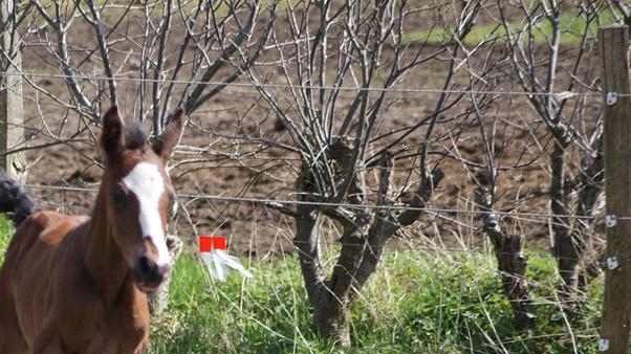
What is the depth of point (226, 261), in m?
16.56
